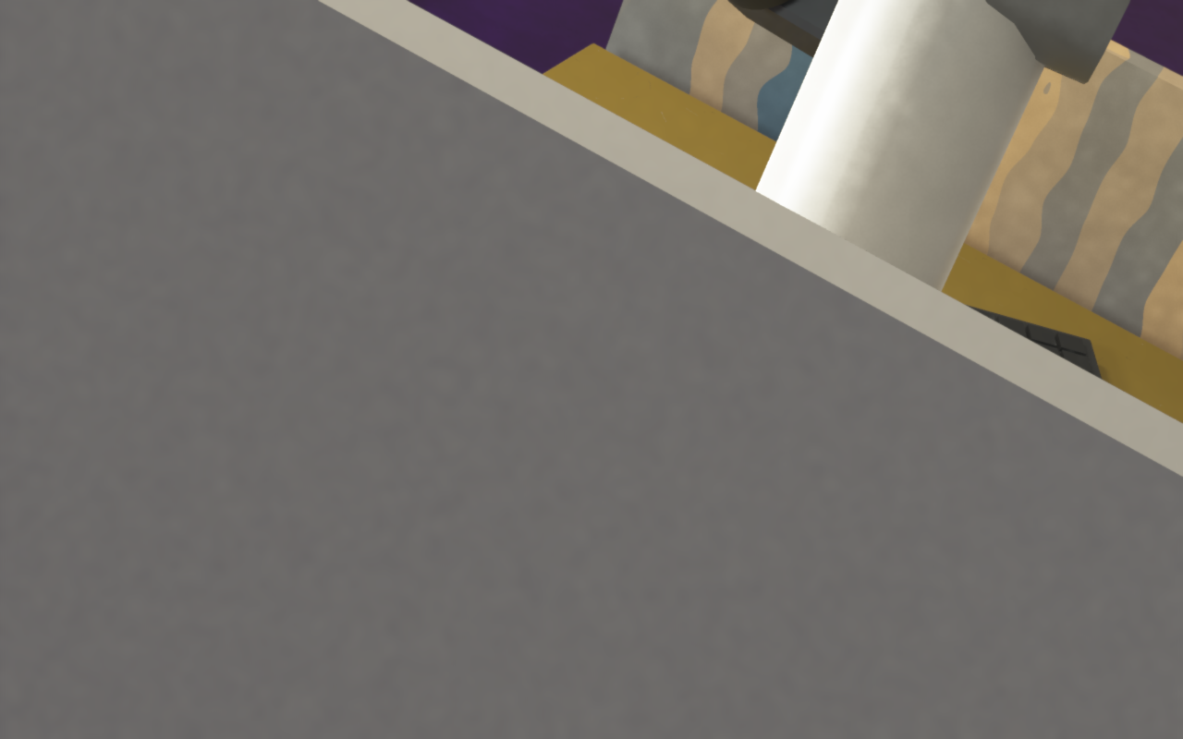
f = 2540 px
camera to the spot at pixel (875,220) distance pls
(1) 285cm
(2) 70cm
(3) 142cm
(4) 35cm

2

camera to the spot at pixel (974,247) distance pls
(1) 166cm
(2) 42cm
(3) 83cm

1

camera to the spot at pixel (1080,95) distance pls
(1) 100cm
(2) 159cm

2

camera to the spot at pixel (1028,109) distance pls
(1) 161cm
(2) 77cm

1

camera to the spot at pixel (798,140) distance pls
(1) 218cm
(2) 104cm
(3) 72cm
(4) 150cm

3

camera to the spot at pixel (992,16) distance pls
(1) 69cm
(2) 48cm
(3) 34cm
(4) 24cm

1

